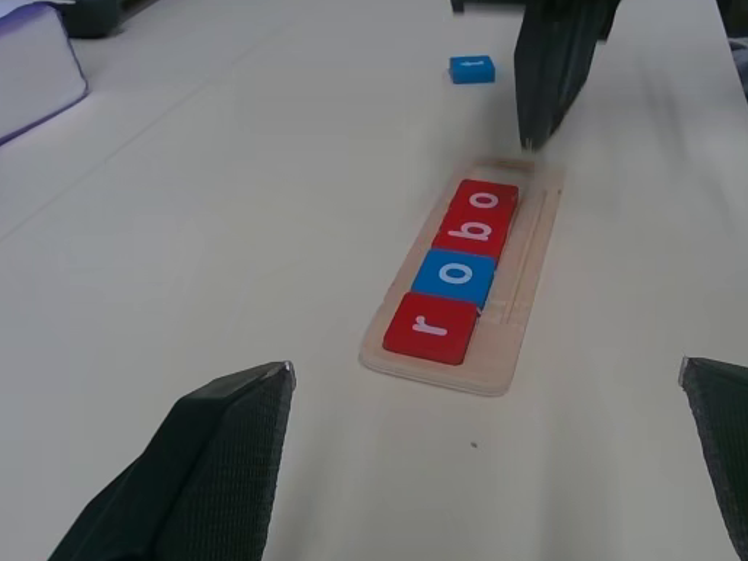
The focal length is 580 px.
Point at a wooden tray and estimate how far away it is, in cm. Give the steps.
Position in the image: (517, 288)
Endpoints: (407, 253), (536, 288)
Span in the image = √((536 − 407)² + (288 − 253)²) = 134 px
Real span ≈ 6.5 cm
Distance from the camera = focal length × real span ÷ span in the image = 580 × 6.5 ÷ 134 = 28.1 cm
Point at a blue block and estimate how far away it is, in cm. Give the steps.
Position in the image: (469, 70)
Endpoints: (449, 69), (494, 69)
Span in the image = 494 − 449 = 45 px
Real span ≈ 3.3 cm
Distance from the camera = focal length × real span ÷ span in the image = 580 × 3.3 ÷ 45 = 42.5 cm
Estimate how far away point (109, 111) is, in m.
0.402
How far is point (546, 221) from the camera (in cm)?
30.0
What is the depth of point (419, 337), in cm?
23.9
